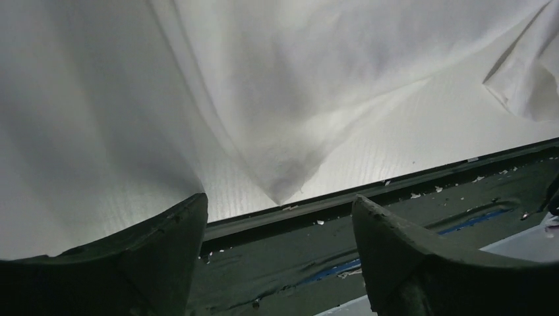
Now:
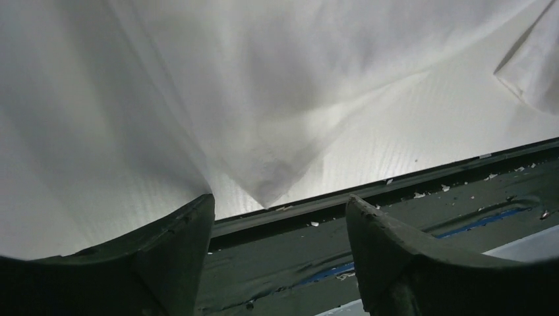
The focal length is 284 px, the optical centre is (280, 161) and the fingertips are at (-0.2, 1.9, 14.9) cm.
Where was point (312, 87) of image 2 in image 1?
[329, 91]
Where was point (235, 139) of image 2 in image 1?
[253, 139]
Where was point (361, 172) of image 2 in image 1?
[362, 174]
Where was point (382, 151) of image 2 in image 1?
[382, 153]
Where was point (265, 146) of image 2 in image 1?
[280, 146]
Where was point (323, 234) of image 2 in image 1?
[327, 233]
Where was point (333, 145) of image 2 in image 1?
[342, 146]
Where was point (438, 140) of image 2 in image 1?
[433, 143]
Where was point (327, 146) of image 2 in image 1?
[335, 147]
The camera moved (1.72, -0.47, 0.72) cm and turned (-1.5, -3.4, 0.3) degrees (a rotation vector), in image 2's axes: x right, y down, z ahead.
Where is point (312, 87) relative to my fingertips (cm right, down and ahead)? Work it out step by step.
Same point in image 1: (329, 91)
Lens distortion: small
Without the rotation = (329, 91) rotated by (1.5, 3.4, -0.3) degrees = (347, 82)
Shift in x = 347 − 312 = 35 px
Pixels from centre = 347 − 280 = 67 px
Depth = (focal length × move right − pixels from centre × move ahead) / shift = (284 × 1.72 − 67 × 0.72) / 35 = (488.48 − 48.24) / 35 = 440.24 / 35 = 12.6 cm
Right of the camera = (x − centre x) × depth / focal length = (312 − 280) × 12.6 / 284 = 1.4 cm
Down from the camera = (y − centre y) × depth / focal length = (87 − 161) × 12.6 / 284 = -3.3 cm
From the fingertips = (right, down, depth) − fingertips = (1.4, -3.3, 12.6) − (-0.2, 1.9, 14.9) = (1.6, -5.2, -2.3) cm
Between the fingers? no
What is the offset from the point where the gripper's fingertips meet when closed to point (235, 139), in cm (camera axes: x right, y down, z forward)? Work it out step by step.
Same point in image 1: (253, 139)
Lens distortion: small
Without the rotation = (253, 139) rotated by (1.5, 3.4, -0.3) degrees = (270, 132)
Shift in x = 270 − 235 = 35 px
Pixels from centre = 270 − 280 = -10 px
Depth = (focal length × move right − pixels from centre × move ahead) / shift = (284 × 1.72 − (-10) × 0.72) / 35 = (488.48 − (-7.2)) / 35 = 495.68 / 35 = 14.2 cm
Right of the camera = (x − centre x) × depth / focal length = (235 − 280) × 14.2 / 284 = -2.2 cm
Down from the camera = (y − centre y) × depth / focal length = (139 − 161) × 14.2 / 284 = -1.1 cm
From the fingertips = (right, down, depth) − fingertips = (-2.2, -1.1, 14.2) − (-0.2, 1.9, 14.9) = (-2.0, -3.0, -0.7) cm
Between the fingers? no
